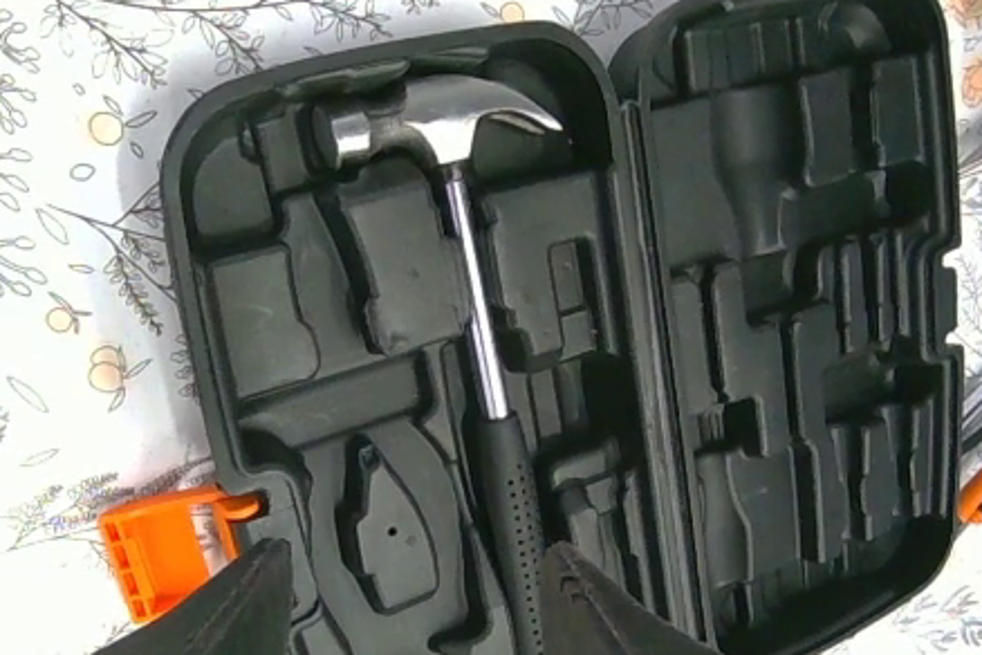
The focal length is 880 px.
Query: If you stood in front of the camera looking at it, would the orange latch be on your right?
1) yes
2) no
Result: 1
Query: From the camera's view, which way, right or left, would the orange latch need to slide to meet the gripper?
1) right
2) left
Result: 1
Query: Going by the picture, should the tool case at pixel <725, 292> be shifted right or left to make it less off-centre?
1) left
2) right
Result: 1
